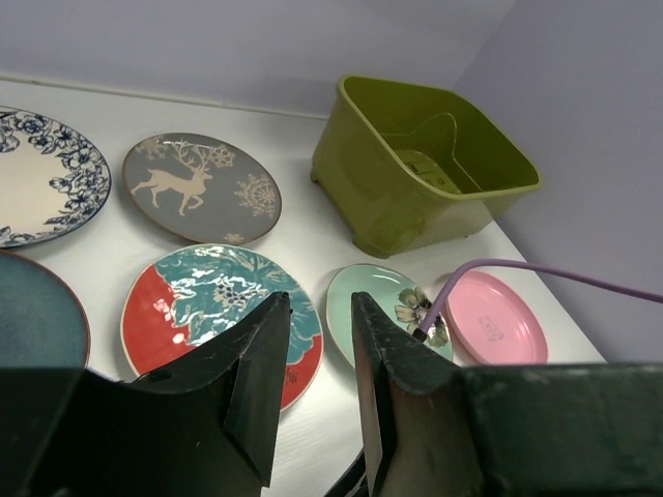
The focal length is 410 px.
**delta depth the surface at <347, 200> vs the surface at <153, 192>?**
About 0.120 m.

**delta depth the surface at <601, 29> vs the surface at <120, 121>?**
About 0.142 m.

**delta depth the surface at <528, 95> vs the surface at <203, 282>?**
About 0.373 m.

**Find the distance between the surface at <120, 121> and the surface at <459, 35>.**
About 0.692 m.

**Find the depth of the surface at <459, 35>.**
About 0.854 m.

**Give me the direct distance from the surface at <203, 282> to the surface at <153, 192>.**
About 0.144 m.

